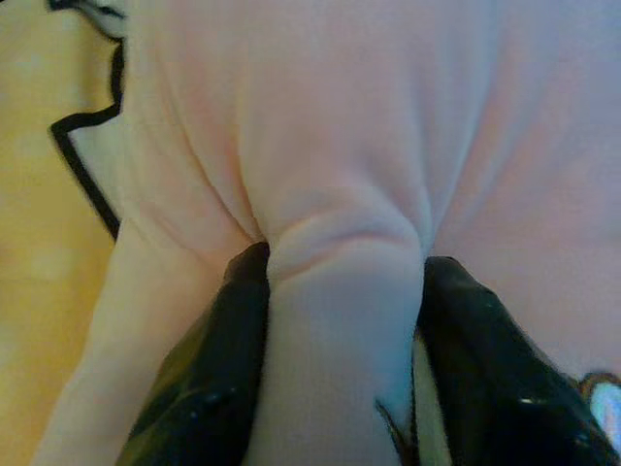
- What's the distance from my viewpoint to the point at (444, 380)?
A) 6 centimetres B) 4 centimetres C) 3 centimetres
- A
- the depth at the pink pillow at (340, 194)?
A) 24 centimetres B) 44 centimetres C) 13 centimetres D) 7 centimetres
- D
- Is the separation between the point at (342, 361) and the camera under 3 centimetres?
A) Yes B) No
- B
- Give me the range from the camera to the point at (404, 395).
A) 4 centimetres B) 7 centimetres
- B
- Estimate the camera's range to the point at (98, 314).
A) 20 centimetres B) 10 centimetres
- B
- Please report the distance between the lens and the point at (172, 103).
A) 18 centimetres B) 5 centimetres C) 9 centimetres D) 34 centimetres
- C
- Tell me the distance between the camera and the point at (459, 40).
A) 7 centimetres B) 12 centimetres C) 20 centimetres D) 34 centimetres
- A
